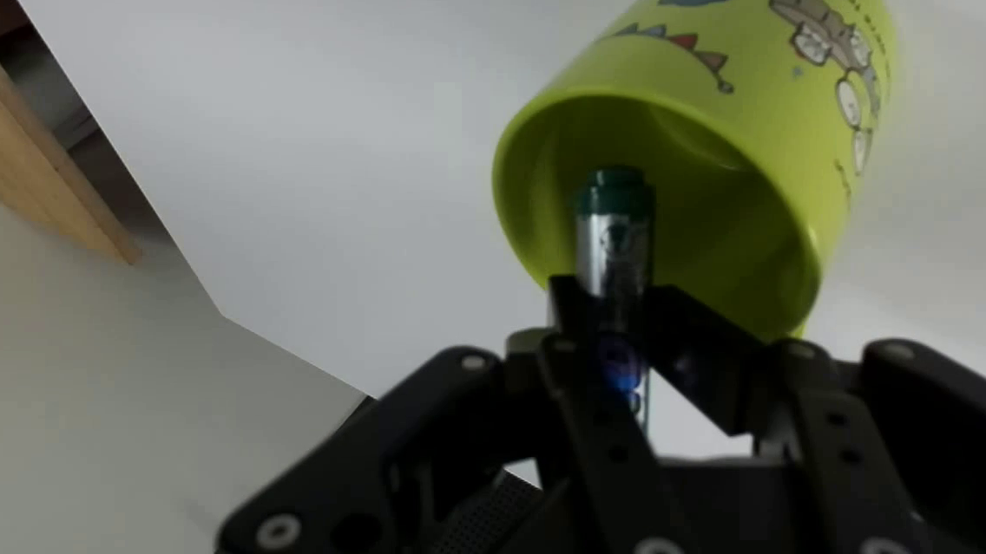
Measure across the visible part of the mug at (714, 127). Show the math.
Physical span ~ 7.5 cm
Edge pixels: (560, 75), (860, 176)
Span in pixels = sqrt((860 - 560)**2 + (176 - 75)**2) = 317 px
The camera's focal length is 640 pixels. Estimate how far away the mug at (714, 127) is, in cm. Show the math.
Depth = focal length * physical span / span in pixels = 640 * 7.5 / 317 = 15.1 cm
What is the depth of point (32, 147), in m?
0.978
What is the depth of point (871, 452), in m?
0.089
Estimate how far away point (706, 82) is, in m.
0.131
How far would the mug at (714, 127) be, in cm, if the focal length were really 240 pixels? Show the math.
Depth = focal length * physical span / span in pixels = 240 * 7.5 / 317 = 5.7 cm
